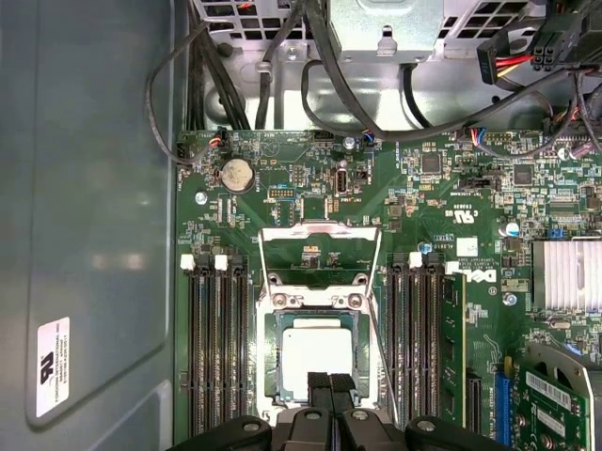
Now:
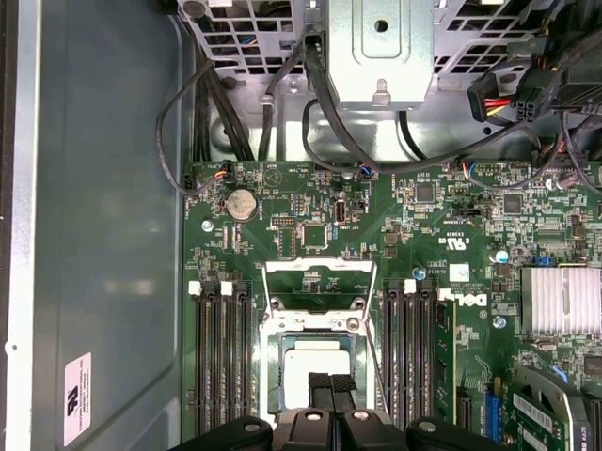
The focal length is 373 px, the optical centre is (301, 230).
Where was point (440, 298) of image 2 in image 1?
[448, 272]
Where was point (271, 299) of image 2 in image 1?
[268, 274]
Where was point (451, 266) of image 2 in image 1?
[459, 240]
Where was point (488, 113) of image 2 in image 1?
[499, 74]
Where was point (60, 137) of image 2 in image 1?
[31, 71]
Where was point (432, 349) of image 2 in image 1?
[438, 328]
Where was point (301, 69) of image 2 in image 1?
[300, 33]
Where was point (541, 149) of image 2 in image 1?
[553, 117]
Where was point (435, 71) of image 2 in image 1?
[441, 36]
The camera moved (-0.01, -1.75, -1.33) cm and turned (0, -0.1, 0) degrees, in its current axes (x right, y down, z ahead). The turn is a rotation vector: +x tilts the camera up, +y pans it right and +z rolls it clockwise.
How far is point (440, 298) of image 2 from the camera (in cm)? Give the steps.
In image 1: (448, 272)
Lens distortion: small
Without the rotation = (448, 272) rotated by (0, 0.1, 0) degrees = (449, 272)
Shift in y = 272 − 298 = -26 px
Pixels from centre = 272 − 230 = 42 px
Depth = (focal length × move down − pixels from centre × move ahead) ÷ shift = (373 × (-1.75) − 42 × (-1.33)) ÷ (-26) = (-652.75 − (-55.86)) ÷ (-26) = -596.89 ÷ (-26) = 23.0 cm
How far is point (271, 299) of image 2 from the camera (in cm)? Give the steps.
In image 1: (268, 274)
Lens distortion: small
Without the rotation = (268, 274) rotated by (0, 0.1, 0) degrees = (269, 274)
Shift in y = 274 − 299 = -25 px
Pixels from centre = 274 − 230 = 44 px
Depth = (focal length × move down − pixels from centre × move ahead) ÷ shift = (373 × (-1.75) − 44 × (-1.33)) ÷ (-25) = (-652.75 − (-58.52)) ÷ (-25) = -594.23 ÷ (-25) = 23.8 cm
